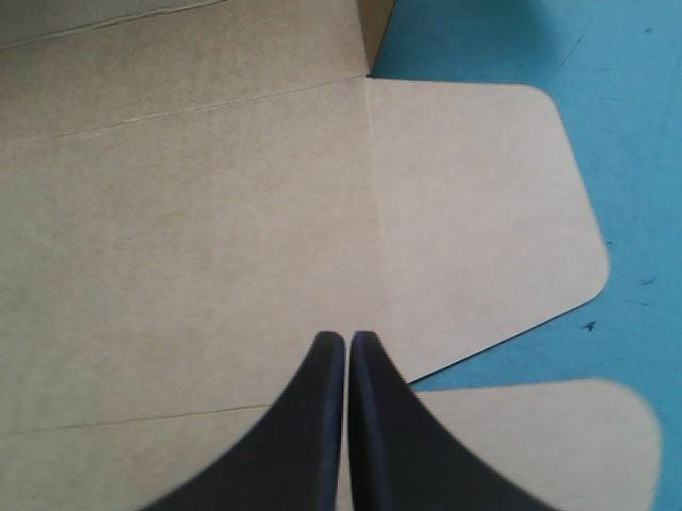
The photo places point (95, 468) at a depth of 23 cm.
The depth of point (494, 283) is 24 cm.
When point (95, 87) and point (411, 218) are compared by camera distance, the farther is point (95, 87).
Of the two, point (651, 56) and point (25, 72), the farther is point (25, 72).
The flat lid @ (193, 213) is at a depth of 28 cm.
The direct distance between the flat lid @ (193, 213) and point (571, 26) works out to 24 cm.
